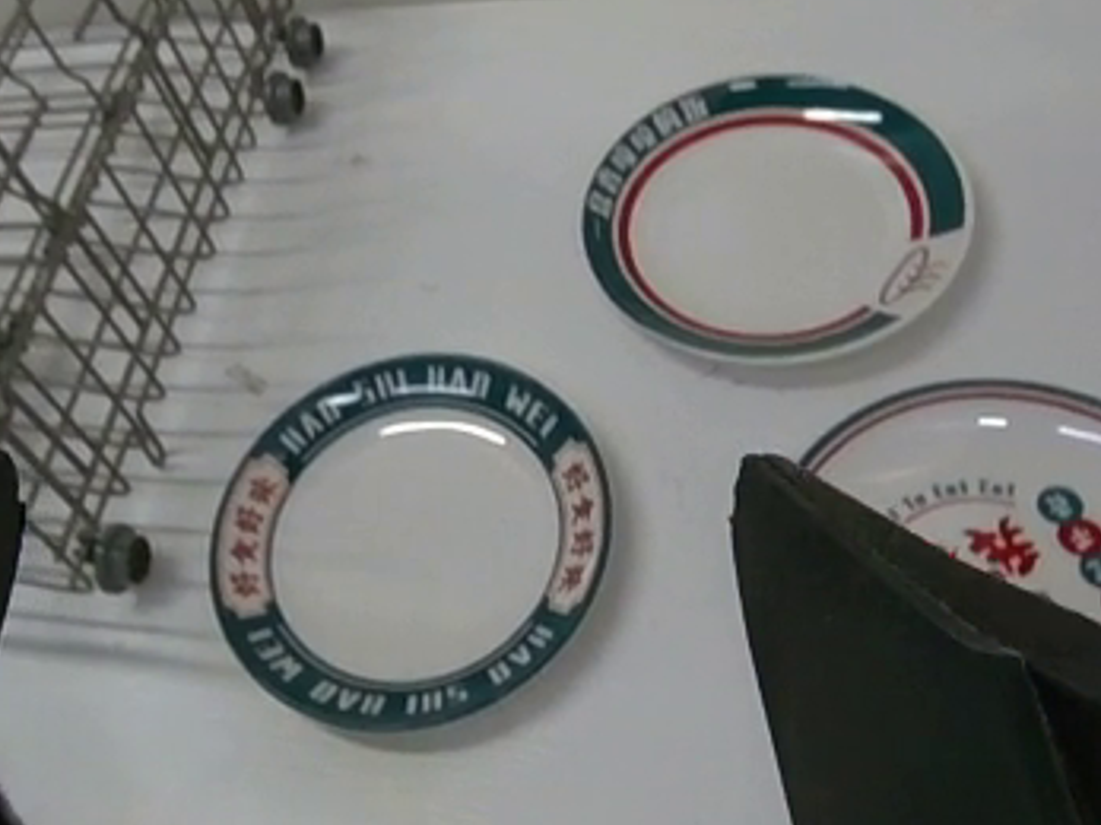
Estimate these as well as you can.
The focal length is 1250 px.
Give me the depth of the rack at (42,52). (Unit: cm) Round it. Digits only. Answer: 91
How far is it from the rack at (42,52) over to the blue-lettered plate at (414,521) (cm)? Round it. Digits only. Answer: 50
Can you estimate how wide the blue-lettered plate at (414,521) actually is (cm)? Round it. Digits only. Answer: 20
